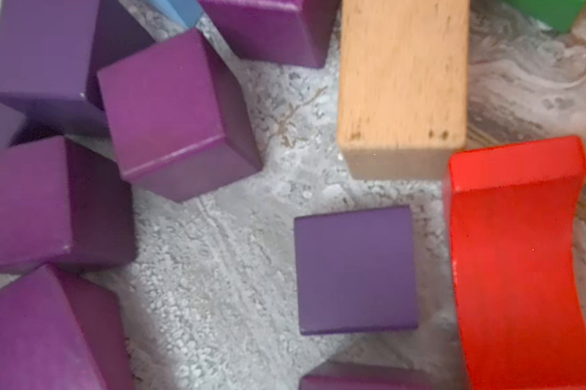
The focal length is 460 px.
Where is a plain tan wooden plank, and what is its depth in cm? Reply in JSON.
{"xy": [406, 4], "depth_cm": 10.4}
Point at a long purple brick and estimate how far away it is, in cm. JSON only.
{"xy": [46, 332], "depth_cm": 11.9}
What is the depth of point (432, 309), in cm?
12.6
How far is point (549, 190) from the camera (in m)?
0.100
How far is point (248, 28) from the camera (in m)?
0.123
